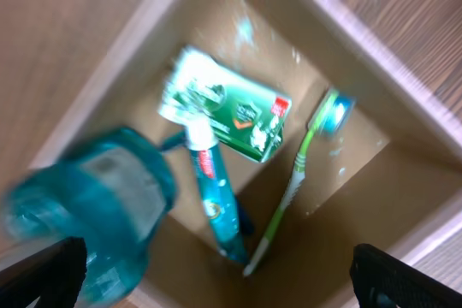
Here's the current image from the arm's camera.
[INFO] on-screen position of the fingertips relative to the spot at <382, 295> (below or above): Above
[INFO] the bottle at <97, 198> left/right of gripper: Left
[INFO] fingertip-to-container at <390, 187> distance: 15.7cm
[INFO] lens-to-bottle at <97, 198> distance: 14.6cm
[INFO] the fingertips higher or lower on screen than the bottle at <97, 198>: Lower
